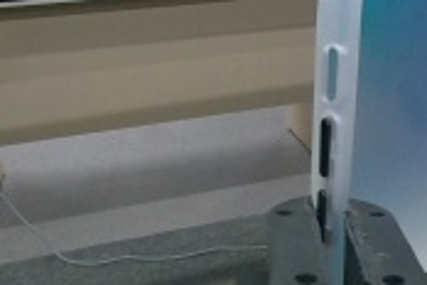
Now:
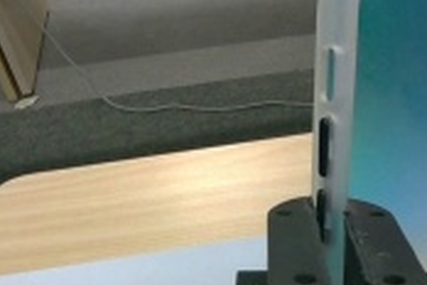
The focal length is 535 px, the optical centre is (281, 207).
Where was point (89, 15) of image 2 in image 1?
[43, 177]
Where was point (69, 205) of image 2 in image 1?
out of view
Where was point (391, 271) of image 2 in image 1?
on the gripper
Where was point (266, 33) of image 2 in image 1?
[211, 184]
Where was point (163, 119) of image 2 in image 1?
[115, 270]
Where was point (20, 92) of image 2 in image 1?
out of view
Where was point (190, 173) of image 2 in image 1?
out of view
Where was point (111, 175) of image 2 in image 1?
out of view
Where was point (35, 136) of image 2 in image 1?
out of view
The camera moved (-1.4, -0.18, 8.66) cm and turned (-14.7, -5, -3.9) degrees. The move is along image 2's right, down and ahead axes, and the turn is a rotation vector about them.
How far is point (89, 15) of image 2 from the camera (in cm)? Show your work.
In image 1: (43, 177)
Lens distortion: small
Without the rotation = (43, 177) rotated by (14.7, 5, 3.9) degrees = (94, 22)
Disparity in y = 22 − 15 = 7 px, too small to triangulate
Depth by eye ≈ 187.4 cm
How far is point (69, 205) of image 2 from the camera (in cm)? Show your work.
In image 1: out of view, so can't triangulate
Depth by eye ≈ 32.2 cm
